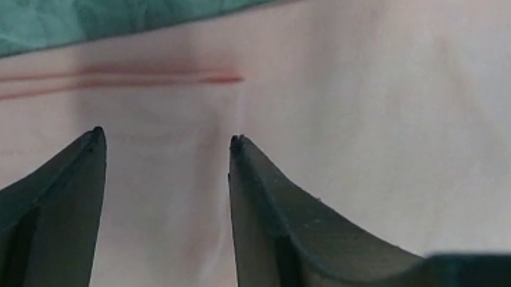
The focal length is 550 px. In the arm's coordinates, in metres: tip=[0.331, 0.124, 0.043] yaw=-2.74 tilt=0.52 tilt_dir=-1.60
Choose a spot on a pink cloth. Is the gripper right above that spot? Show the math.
Pink cloth: at (451, 99)
Going straight down, the gripper lands at: (147, 96)
Offset right in the image ~ 0.112 m
Offset up in the image ~ -0.011 m
Image right, in the arm's axes = (cos(yaw), sin(yaw)) = (cos(-2.74), sin(-2.74)) = (-0.920, -0.391)
Image up, in the arm's axes = (-sin(yaw), cos(yaw)) = (0.391, -0.920)
Move = offset right * image right + offset up * image up = 0.112 * (-0.920, -0.391) + (-0.011) * (0.391, -0.920) = (-0.107, -0.034) m
New position = tip + move = (0.331, 0.124) + (-0.107, -0.034) = (0.224, 0.090) m
Distance to move = sqrt((-0.107)**2 + (-0.034)**2) = 0.112 m
Lined up (within 0.02 m)? 0.112 >= 0.02, so no
